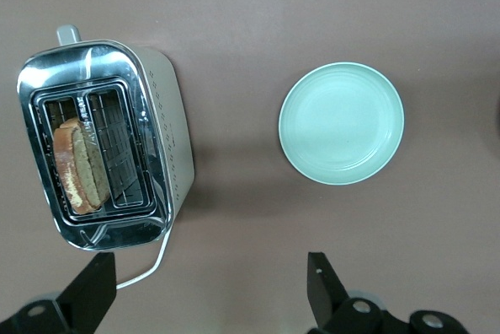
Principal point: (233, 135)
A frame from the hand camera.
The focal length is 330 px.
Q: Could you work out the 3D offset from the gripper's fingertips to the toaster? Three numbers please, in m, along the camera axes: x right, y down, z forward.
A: (-0.126, -0.118, 0.194)
